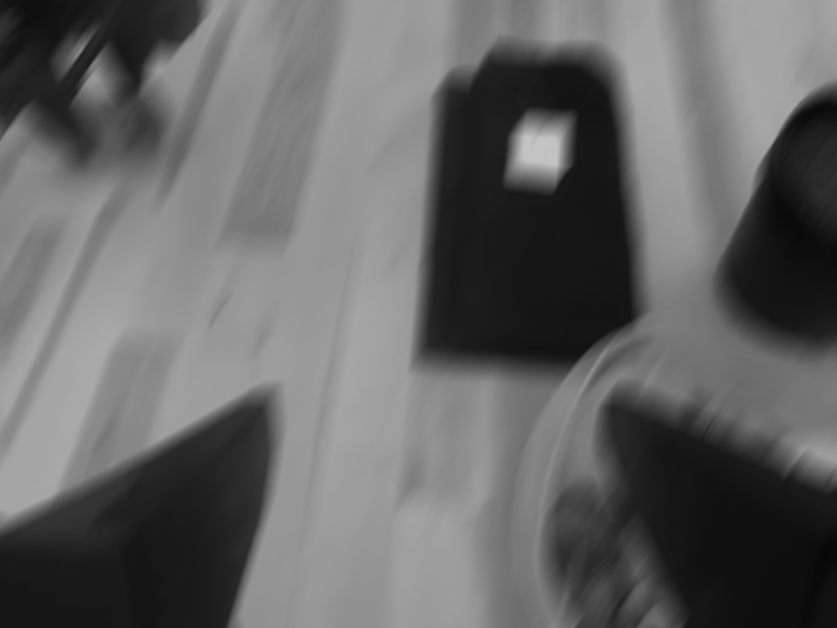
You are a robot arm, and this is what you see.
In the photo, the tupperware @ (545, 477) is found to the right of the gripper.
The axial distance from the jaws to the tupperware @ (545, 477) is 110mm.
